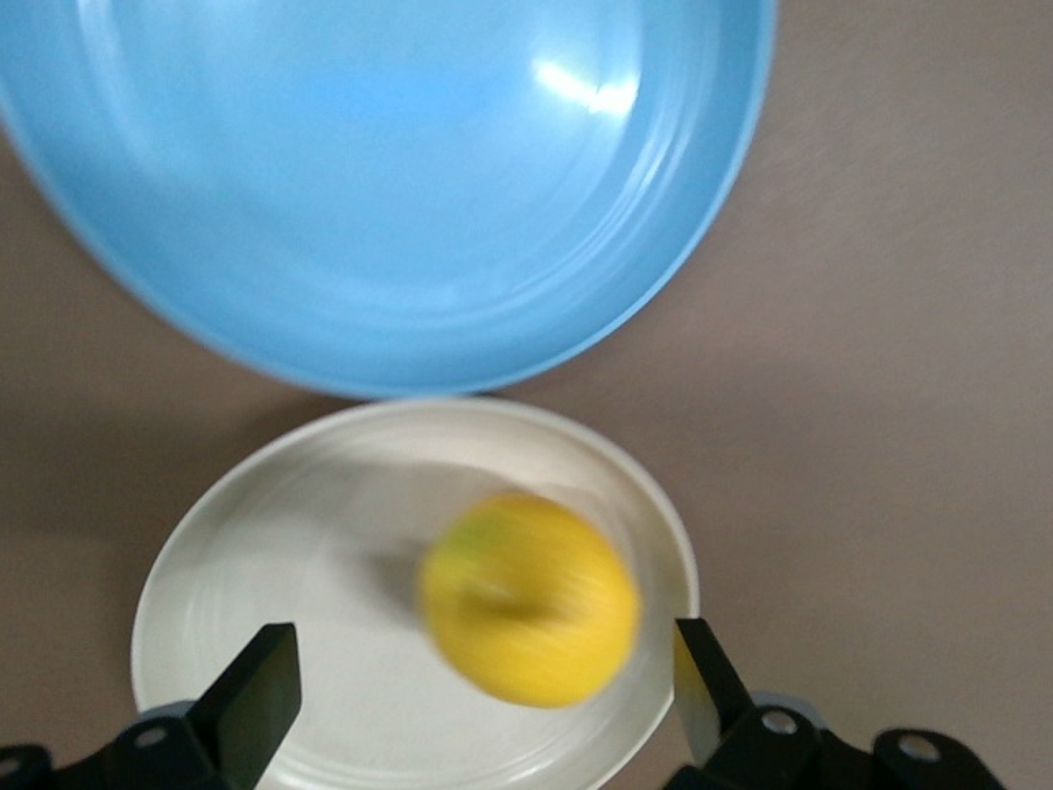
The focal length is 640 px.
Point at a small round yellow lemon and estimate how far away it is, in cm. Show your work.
Location: (530, 601)
Edges: (450, 528), (611, 681)
Apparent span = sqrt((611 - 450)**2 + (681 - 528)**2) = 222 px
True span ~ 7.9 cm
Distance = focal length * true span / apparent span = 640 * 7.9 / 222 = 22.8 cm
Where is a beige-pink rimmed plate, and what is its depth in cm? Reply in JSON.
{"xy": [232, 562], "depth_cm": 23.1}
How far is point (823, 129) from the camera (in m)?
0.218
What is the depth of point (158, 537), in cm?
22.9
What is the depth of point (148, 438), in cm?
21.7
